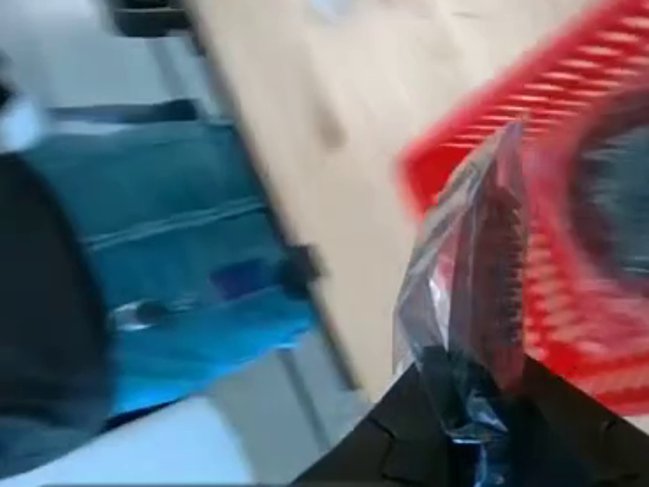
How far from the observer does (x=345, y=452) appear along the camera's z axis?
6.6 centimetres

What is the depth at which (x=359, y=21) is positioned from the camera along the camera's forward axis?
299mm

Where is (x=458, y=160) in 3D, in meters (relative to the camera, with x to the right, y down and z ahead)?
(0.049, -0.030, 0.205)

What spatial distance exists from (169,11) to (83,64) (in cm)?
243.5

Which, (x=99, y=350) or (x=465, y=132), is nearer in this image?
(x=465, y=132)

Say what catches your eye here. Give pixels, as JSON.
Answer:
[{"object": "bagged dark disc", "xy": [466, 333]}]

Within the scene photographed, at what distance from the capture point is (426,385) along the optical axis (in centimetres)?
8.1

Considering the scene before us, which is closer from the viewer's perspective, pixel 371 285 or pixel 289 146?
pixel 371 285

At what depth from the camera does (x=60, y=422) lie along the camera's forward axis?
74.6 centimetres

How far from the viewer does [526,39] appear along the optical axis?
0.23 meters

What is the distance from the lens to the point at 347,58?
1.028ft

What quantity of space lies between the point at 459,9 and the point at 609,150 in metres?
0.10

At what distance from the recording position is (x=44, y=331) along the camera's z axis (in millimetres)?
712

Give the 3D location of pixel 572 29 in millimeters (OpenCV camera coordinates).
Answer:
(68, -59, 150)

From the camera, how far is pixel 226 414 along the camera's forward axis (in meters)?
2.37

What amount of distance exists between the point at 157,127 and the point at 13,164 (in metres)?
0.19

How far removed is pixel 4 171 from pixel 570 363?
697 millimetres

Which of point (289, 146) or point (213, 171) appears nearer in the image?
point (289, 146)
